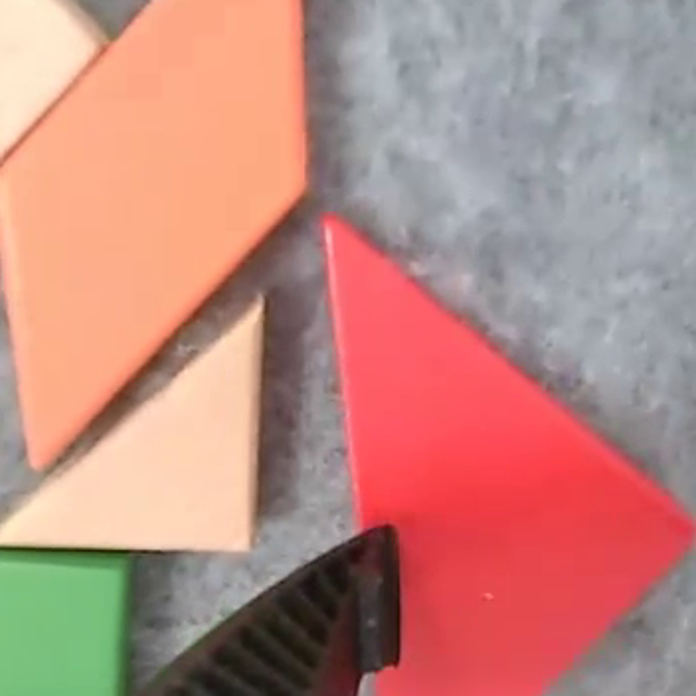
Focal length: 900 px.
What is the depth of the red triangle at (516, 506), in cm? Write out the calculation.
Actual size: about 4.3 cm
Edge pixels: (358, 524), (663, 490)
Size in the image = sqrt((663 - 358)^2 + (524 - 490)^2) = 307 px
Distance = focal length * actual size / size in the image = 900 * 4.3 / 307 = 12.6 cm
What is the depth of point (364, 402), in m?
0.119
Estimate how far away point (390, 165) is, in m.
0.116
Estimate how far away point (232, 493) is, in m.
0.118
